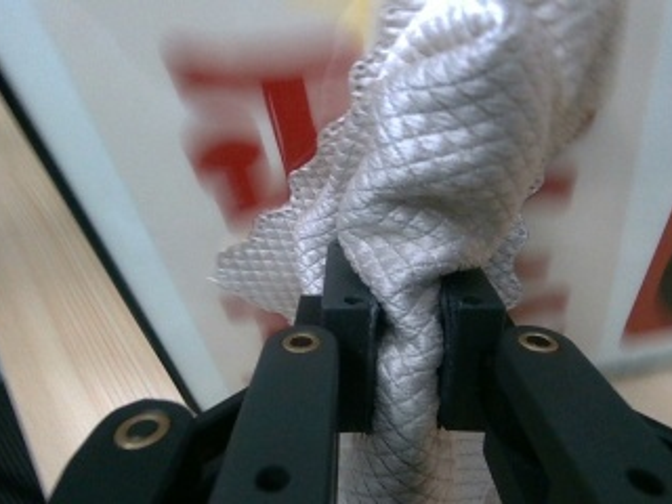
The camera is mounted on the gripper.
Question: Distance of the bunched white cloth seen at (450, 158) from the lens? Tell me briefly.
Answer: That's 7.1 cm.

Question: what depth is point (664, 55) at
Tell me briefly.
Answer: Its depth is about 9.5 cm.

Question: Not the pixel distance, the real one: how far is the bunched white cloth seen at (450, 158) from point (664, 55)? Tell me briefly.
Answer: Roughly 6.4 cm in a straight line.

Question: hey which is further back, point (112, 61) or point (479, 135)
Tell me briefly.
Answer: My answer is point (112, 61).

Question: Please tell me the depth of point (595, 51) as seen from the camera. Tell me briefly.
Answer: I'd say 7.3 cm.

